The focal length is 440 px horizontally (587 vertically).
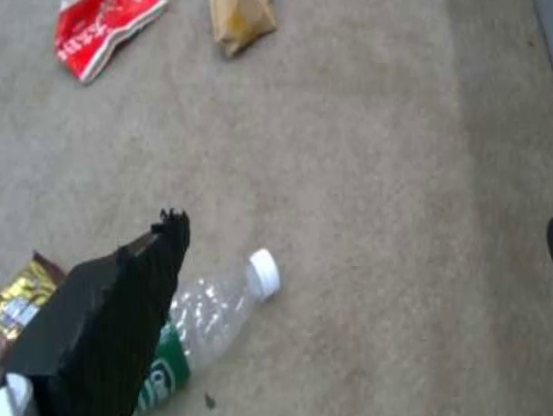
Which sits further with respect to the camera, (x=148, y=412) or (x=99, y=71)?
(x=99, y=71)

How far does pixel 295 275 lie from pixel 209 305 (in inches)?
3.59

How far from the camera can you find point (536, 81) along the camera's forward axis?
1.664 ft

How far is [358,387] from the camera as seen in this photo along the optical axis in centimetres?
35.4

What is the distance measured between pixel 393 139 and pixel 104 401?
17.61 inches

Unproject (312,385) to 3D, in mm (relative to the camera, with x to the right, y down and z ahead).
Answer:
(30, 110, 361)

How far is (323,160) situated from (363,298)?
5.61 inches

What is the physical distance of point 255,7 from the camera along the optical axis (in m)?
0.607

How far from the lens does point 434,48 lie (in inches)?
22.36

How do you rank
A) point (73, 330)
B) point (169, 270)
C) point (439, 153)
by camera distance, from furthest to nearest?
point (439, 153)
point (169, 270)
point (73, 330)

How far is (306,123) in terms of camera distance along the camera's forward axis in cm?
52.8

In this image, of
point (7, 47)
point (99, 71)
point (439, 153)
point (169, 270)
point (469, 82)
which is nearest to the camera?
point (169, 270)

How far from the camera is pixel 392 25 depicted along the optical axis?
1.990ft

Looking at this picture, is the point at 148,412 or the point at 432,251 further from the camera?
the point at 432,251

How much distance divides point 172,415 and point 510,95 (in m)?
0.449

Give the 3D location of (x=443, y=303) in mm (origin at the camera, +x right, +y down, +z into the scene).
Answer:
(150, 64, 378)

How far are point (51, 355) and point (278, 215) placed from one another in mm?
385

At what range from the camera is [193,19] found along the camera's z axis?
679 millimetres

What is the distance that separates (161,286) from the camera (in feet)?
0.366

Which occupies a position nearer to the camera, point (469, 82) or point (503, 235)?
point (503, 235)

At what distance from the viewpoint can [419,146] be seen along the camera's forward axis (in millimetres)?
480

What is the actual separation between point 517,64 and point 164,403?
0.496 meters

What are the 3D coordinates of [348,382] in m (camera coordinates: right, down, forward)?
(0.060, 0.108, 0.357)
